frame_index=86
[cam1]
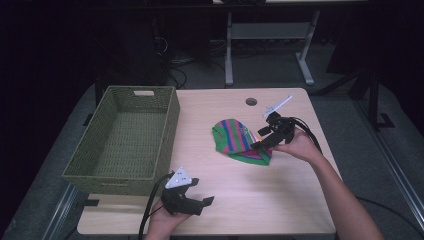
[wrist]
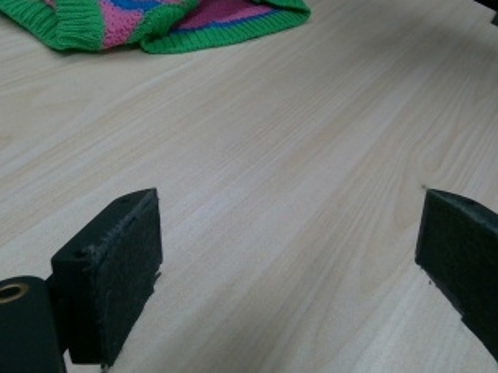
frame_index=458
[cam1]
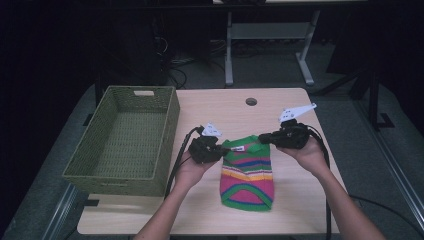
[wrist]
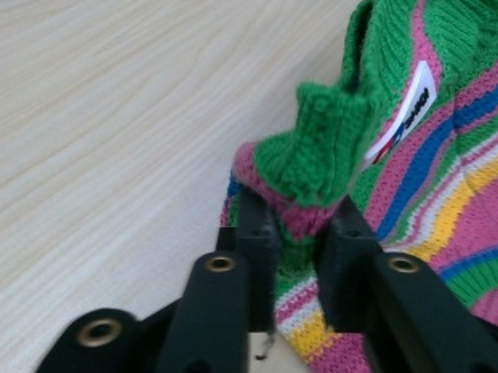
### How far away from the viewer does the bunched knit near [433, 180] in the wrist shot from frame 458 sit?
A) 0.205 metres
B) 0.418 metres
A) 0.205 metres

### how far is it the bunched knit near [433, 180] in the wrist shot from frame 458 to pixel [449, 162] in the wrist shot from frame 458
0.020 metres.

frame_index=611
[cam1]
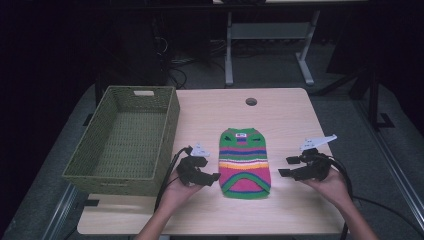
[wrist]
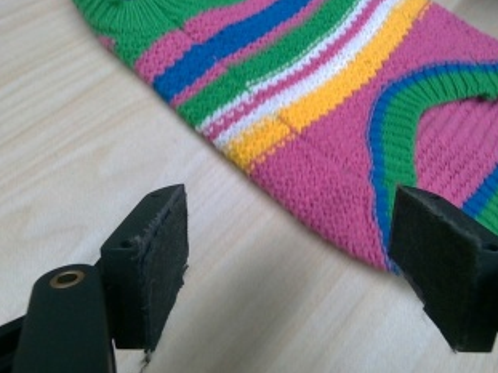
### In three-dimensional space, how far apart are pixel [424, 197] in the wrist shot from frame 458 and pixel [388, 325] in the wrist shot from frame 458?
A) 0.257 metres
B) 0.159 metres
B) 0.159 metres

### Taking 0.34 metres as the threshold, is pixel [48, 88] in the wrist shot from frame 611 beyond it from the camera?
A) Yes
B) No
B) No

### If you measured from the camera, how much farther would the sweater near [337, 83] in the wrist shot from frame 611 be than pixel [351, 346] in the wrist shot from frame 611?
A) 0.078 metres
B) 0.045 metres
B) 0.045 metres

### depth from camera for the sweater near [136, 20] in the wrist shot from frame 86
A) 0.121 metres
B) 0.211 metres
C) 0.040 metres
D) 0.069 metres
B) 0.211 metres

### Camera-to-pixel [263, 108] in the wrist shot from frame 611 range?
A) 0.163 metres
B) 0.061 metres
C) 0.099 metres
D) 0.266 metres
A) 0.163 metres

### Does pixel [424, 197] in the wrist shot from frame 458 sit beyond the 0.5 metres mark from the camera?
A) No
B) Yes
A) No

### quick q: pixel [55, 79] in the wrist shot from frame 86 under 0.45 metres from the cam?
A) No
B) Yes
B) Yes

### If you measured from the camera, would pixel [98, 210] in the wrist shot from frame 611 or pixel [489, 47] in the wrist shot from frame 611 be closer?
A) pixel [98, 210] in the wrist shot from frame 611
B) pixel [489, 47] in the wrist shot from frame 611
A) pixel [98, 210] in the wrist shot from frame 611

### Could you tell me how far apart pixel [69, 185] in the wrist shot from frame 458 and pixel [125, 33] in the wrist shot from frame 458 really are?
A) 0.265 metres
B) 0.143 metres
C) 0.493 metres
B) 0.143 metres

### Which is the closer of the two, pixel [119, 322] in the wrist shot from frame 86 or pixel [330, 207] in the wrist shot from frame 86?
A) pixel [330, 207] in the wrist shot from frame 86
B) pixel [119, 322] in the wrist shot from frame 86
B) pixel [119, 322] in the wrist shot from frame 86

